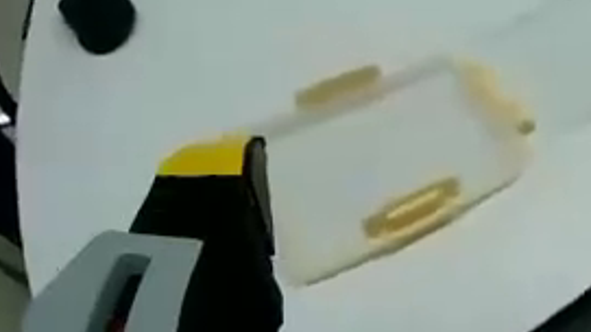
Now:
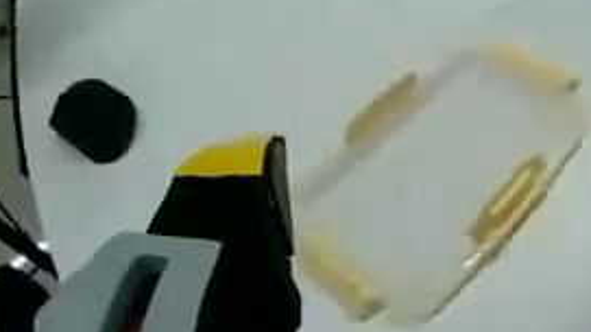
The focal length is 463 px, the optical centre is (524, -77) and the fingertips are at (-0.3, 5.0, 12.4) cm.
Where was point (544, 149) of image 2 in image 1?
[464, 176]
